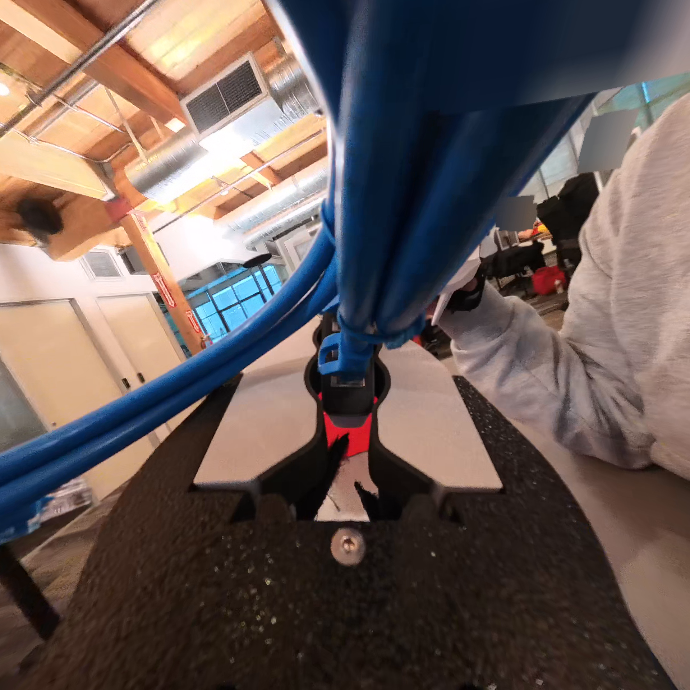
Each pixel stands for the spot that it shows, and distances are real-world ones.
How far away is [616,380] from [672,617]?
18.6 centimetres

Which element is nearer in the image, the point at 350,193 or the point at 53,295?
the point at 350,193

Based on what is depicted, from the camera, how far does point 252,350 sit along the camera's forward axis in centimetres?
8.3

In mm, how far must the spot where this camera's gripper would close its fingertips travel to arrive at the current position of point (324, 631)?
114

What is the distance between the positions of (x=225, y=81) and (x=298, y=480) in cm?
308.4

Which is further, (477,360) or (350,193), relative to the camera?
(477,360)

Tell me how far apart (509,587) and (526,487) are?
0.077ft

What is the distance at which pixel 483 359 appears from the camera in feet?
1.032

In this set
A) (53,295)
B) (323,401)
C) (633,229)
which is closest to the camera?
(323,401)

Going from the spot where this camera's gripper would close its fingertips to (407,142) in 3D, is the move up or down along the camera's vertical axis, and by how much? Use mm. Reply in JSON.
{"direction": "up", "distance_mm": 19}

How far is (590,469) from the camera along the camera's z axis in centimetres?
31.3

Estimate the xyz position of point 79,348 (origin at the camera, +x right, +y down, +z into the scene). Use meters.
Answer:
(-3.357, 0.048, 3.657)

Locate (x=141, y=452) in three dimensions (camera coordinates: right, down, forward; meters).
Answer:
(-2.739, 1.451, 3.902)

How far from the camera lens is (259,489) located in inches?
2.47

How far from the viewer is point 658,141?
233mm

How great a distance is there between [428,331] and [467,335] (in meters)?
3.080

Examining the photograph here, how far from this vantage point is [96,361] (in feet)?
12.447

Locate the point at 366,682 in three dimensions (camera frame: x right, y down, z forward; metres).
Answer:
(0.003, 0.043, 0.037)

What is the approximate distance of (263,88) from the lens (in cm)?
215.5

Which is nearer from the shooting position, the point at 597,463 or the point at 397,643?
the point at 397,643

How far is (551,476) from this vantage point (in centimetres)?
6.5

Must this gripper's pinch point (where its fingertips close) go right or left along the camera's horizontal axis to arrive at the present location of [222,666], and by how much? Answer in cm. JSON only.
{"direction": "left", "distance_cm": 1.6}

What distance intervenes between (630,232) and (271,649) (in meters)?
0.352

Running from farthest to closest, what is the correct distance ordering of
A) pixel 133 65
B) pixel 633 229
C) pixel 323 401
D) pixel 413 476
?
1. pixel 133 65
2. pixel 633 229
3. pixel 323 401
4. pixel 413 476

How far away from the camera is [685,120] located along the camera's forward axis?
223mm

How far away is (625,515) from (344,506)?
1.017 ft

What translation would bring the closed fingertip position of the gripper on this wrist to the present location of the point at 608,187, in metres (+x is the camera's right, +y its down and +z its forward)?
(0.244, -0.136, 0.125)
